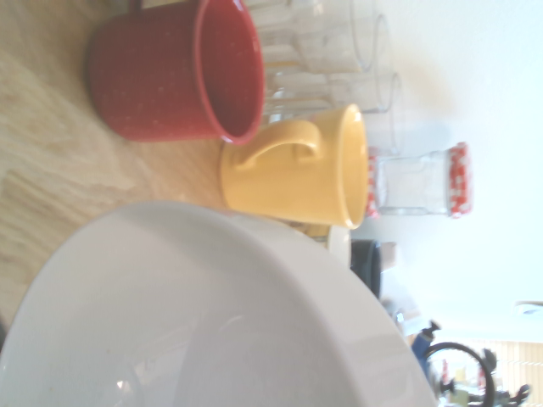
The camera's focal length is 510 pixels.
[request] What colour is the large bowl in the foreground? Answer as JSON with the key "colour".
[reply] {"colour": "white"}
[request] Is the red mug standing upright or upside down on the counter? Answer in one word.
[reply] Upright
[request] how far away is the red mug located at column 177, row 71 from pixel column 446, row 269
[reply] 64.7 centimetres
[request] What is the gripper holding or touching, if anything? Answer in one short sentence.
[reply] No gripper is visible, and nothing can be seen being held.
